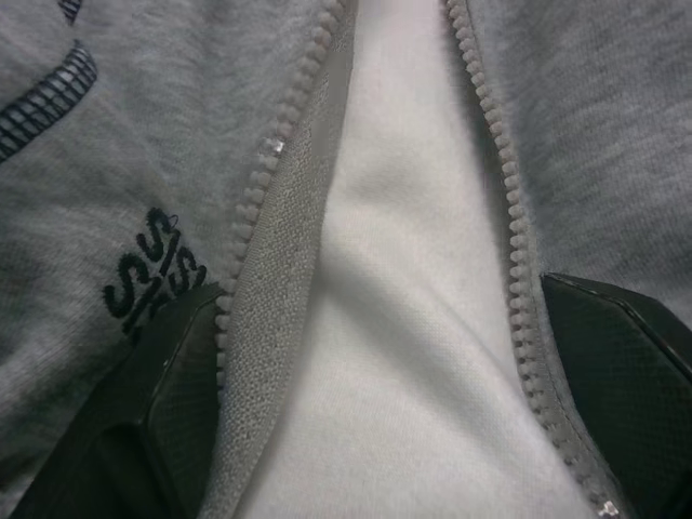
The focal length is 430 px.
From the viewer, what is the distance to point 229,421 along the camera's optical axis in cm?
7.7

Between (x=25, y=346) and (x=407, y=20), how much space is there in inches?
4.58

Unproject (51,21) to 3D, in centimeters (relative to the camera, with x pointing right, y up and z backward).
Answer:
(-4.9, 4.0, -7.0)

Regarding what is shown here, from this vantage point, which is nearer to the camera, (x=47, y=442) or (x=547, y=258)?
(x=47, y=442)

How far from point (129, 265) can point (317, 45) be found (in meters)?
0.061

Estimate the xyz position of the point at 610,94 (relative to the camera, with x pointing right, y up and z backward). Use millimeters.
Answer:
(58, 37, -93)

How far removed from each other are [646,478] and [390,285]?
0.054 meters

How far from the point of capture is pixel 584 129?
0.310ft

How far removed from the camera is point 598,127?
0.093 metres

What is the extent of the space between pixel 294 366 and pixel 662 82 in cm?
9.7

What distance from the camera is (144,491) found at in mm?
60

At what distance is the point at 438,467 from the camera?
0.076 metres

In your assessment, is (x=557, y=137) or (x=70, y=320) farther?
(x=557, y=137)

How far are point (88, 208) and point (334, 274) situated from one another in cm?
4.7

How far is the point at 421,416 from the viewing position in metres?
0.082

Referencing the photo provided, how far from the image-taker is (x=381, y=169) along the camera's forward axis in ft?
0.333

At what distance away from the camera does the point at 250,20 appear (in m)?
0.100

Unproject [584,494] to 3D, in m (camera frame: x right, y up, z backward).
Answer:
(0.043, -0.042, -0.076)

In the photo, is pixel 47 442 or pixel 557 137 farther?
pixel 557 137

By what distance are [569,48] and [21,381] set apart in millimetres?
127

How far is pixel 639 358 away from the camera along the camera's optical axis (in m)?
0.070
